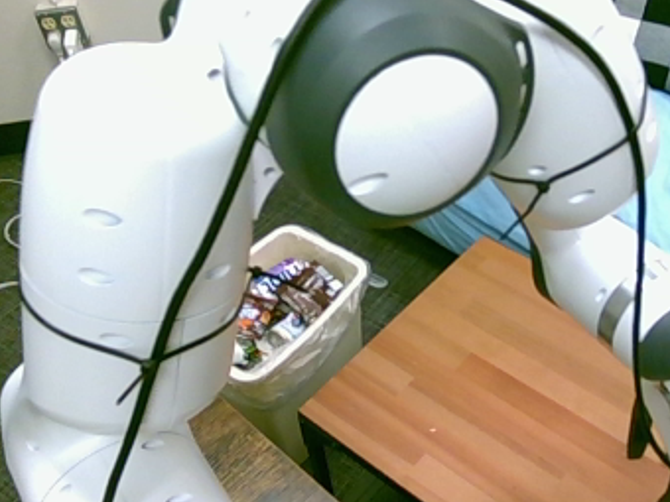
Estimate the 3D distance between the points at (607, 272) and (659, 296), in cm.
5.0
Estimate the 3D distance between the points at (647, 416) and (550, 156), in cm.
49.1
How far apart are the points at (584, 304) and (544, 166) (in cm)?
23.8
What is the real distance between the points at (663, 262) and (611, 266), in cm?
4.0
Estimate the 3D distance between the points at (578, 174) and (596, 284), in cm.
21.0
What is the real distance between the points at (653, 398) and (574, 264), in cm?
21.8
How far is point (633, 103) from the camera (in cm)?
44.1
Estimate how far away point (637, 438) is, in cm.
85.7
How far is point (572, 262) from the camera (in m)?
0.66
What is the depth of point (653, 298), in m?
0.60
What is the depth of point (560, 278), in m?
0.67
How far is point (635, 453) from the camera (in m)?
0.87
